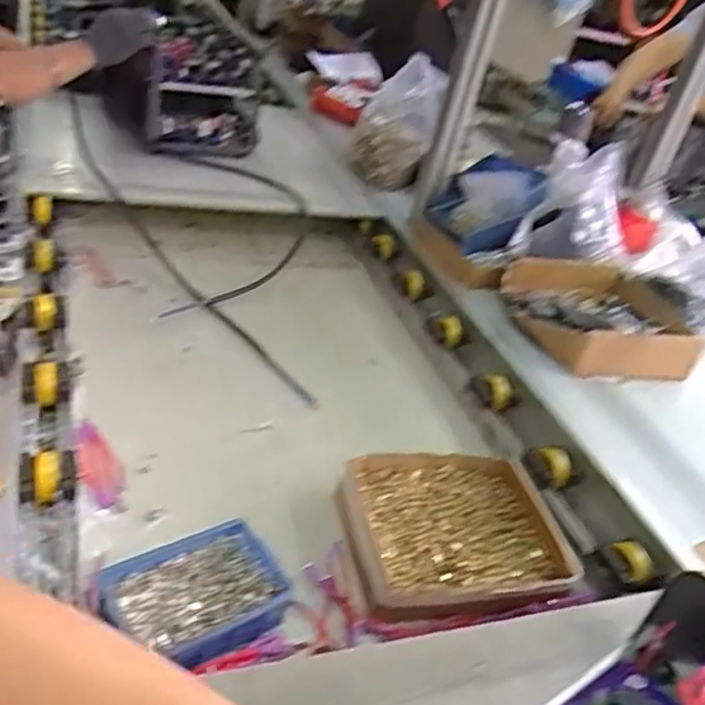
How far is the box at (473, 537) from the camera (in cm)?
77.4
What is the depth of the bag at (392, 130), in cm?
146.4
